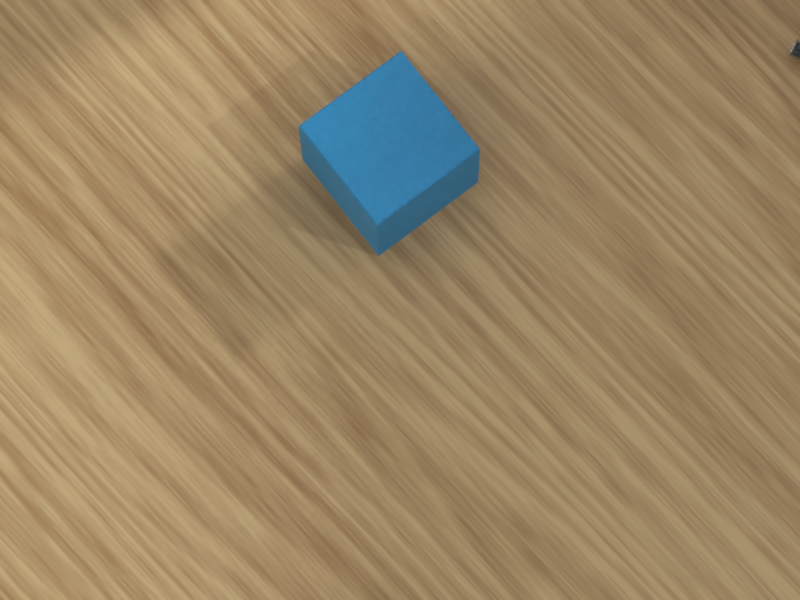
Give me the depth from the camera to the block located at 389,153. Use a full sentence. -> Relative to the camera, the block located at 389,153 sits at a depth of 80.5 cm.
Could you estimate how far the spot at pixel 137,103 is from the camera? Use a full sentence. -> The distance between the lens and the spot at pixel 137,103 is 84.0 cm.
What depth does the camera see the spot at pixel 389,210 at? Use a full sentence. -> The picture puts the spot at pixel 389,210 at a depth of 80.2 cm.
